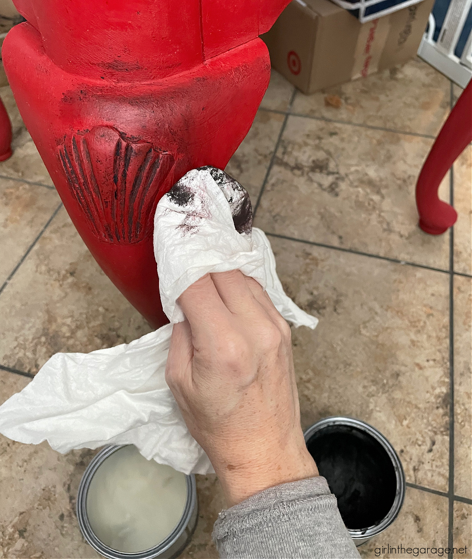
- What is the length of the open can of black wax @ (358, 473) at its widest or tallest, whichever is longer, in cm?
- I'd put the open can of black wax @ (358, 473) at 10.6 cm.
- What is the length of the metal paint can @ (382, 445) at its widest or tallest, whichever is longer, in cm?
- I'd put the metal paint can @ (382, 445) at 9.9 cm.
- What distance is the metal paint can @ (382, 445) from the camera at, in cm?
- 51.6 cm or so.
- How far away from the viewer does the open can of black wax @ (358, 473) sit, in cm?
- The camera is 52.9 cm from the open can of black wax @ (358, 473).
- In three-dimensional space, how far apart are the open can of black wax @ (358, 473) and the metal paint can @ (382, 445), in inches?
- Looks like 1.4 in.
